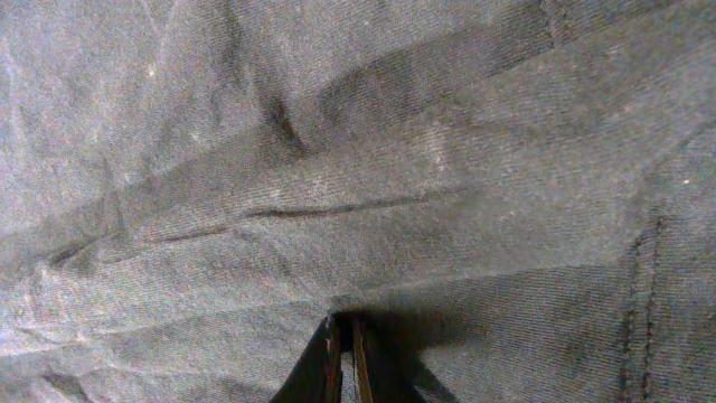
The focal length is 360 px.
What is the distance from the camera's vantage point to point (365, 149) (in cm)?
8.1

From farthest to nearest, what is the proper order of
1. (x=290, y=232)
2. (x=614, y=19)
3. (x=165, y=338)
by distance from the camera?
(x=165, y=338)
(x=290, y=232)
(x=614, y=19)

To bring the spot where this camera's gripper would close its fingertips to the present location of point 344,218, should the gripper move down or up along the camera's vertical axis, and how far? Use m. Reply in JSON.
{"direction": "up", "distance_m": 0.031}

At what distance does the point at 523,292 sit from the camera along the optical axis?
0.257ft

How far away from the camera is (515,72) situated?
0.069 meters

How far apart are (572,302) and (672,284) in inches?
0.68

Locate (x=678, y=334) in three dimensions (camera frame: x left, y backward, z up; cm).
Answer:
(-6.2, -6.9, -2.6)

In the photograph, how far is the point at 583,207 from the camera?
0.224 ft

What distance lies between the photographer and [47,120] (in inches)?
4.79

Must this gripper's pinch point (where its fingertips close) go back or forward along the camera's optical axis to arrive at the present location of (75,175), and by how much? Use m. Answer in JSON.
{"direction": "forward", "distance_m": 0.028}

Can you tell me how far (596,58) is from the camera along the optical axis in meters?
0.063

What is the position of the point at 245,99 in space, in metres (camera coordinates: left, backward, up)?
(0.028, -0.093, 0.026)

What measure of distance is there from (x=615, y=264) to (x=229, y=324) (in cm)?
9.9

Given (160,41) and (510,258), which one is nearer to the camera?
(510,258)

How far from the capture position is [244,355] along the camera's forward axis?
0.357 feet

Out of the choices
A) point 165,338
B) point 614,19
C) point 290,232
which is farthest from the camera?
point 165,338

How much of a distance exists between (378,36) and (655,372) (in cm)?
8.9

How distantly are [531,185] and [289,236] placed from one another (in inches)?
2.22

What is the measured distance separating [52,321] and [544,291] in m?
0.165

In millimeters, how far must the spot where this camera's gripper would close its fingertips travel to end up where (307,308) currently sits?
14

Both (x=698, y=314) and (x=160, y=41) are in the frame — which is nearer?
(x=698, y=314)

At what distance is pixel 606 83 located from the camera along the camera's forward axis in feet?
0.206

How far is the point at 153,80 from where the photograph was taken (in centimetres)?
10.3

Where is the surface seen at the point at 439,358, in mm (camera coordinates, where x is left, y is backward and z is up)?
(-20, -87, -38)

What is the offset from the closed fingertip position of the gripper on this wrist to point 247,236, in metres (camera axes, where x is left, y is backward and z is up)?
(0.028, -0.001, 0.025)

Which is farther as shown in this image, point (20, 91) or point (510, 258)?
point (20, 91)

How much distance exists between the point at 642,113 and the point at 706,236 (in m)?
0.026
